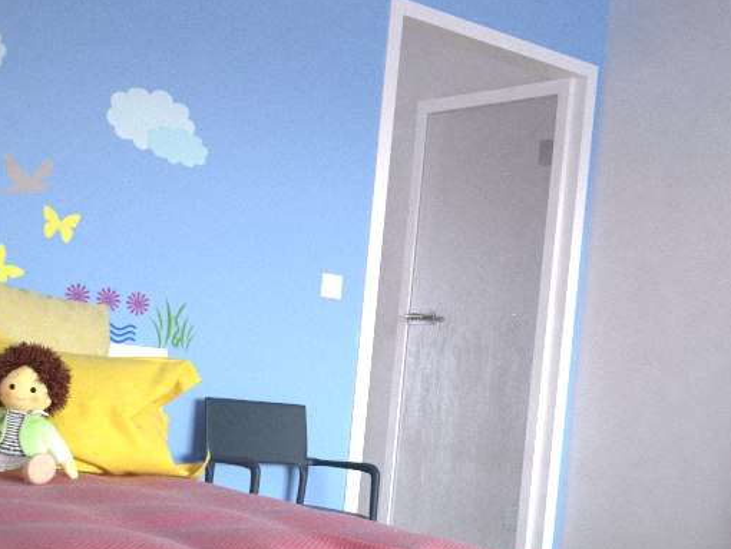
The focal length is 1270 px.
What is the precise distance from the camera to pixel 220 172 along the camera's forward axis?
420cm

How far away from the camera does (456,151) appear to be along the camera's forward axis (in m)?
5.68

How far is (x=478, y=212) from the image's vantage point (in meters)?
5.52

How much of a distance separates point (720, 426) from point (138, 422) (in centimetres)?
221

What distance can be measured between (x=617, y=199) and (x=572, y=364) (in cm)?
68

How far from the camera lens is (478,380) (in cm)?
537

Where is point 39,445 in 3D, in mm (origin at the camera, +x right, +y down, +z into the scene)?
(-747, 394, 2966)

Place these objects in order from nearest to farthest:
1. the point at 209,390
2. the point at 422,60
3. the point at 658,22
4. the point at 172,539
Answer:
1. the point at 172,539
2. the point at 209,390
3. the point at 658,22
4. the point at 422,60

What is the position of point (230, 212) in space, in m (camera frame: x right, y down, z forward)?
(-0.43, -0.19, 4.22)

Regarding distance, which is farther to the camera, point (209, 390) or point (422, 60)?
point (422, 60)

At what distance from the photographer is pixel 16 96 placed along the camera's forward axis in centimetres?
383

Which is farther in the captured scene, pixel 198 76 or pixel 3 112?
pixel 198 76

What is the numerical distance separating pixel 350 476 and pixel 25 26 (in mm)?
1781

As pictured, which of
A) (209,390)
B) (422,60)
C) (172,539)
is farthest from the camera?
(422,60)

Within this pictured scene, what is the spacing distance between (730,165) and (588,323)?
0.87 meters

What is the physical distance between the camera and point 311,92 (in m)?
4.41

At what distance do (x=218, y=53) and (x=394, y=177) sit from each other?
219cm

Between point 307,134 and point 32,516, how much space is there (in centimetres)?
240

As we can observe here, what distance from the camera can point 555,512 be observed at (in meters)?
5.02

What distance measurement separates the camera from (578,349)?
510 cm

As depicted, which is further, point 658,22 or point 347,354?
point 658,22

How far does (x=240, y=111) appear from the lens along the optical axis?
4251 millimetres

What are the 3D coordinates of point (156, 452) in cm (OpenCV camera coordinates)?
(-53, 45, 324)
